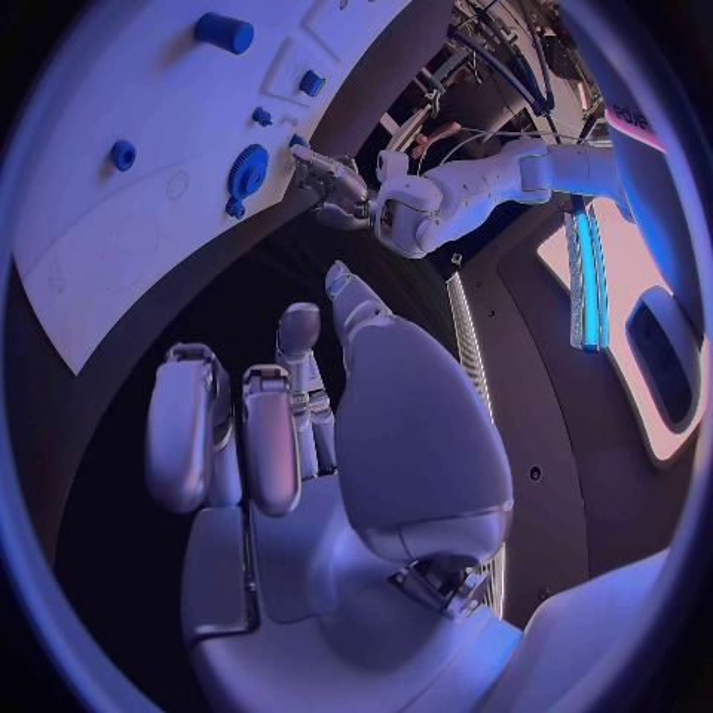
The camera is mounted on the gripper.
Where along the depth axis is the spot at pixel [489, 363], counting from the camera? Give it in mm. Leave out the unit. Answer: 1669
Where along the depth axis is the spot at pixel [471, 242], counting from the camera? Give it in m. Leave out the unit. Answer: 2.470
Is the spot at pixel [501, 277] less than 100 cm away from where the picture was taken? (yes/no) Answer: No.
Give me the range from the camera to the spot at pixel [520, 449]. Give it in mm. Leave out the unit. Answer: 1099
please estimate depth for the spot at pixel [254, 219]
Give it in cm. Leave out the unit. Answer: 31.1
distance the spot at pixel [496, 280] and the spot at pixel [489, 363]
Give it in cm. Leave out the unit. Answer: 98.5
